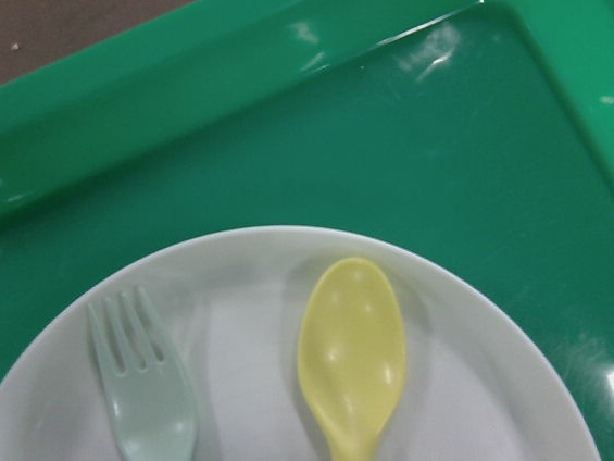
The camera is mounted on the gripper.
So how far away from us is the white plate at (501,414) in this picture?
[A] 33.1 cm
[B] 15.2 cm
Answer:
[B]
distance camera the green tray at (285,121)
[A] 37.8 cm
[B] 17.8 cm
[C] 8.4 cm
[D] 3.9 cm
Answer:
[B]
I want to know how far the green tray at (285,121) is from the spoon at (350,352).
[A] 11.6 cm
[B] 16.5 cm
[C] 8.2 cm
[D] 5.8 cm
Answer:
[C]
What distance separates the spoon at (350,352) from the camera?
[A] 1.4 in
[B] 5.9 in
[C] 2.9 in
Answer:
[B]
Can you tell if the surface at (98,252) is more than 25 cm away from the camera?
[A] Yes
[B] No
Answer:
[B]
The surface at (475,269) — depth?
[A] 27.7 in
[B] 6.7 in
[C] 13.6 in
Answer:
[B]
